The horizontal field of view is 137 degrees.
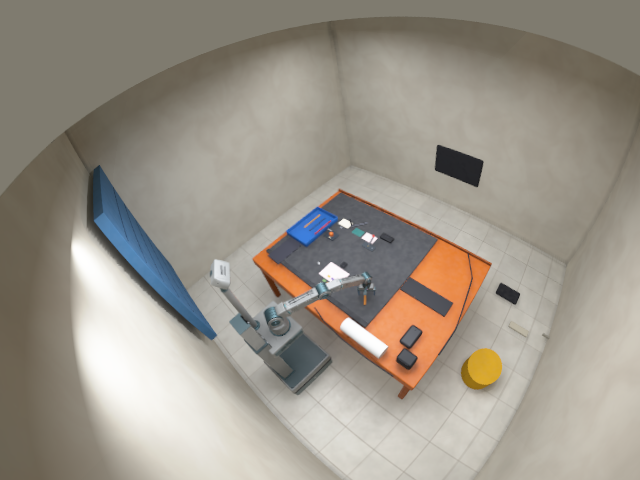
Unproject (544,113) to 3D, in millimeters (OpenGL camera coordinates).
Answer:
(2337, 1317, -1869)

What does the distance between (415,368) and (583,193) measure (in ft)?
8.942

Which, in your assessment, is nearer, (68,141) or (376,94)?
(68,141)

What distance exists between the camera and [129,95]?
185.9 cm

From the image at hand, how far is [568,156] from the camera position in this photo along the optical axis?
1899 millimetres

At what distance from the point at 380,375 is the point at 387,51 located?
376.3cm

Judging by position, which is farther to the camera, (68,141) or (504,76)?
(504,76)

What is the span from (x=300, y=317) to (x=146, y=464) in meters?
2.551

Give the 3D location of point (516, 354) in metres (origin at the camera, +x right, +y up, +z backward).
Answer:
(2.031, -1.183, -2.068)

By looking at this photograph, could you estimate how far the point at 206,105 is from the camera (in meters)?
2.514

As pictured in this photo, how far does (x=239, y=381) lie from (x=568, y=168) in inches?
160.80

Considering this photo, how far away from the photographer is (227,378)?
1888 millimetres

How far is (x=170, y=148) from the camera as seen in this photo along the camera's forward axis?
2457 millimetres

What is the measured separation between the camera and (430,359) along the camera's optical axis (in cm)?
166.6

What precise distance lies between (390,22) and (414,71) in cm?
70.9

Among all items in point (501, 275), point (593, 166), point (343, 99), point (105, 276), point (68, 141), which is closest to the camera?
point (105, 276)

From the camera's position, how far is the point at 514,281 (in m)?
2.630

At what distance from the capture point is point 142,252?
161.5cm

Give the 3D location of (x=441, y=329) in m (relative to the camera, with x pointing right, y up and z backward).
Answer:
(0.916, -0.675, -1.801)

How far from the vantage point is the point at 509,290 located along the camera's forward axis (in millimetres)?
2533

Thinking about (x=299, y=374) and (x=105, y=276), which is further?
(x=299, y=374)

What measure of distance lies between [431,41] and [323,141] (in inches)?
89.05

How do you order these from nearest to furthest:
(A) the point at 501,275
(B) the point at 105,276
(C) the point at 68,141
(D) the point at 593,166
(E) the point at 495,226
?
1. (B) the point at 105,276
2. (C) the point at 68,141
3. (D) the point at 593,166
4. (A) the point at 501,275
5. (E) the point at 495,226
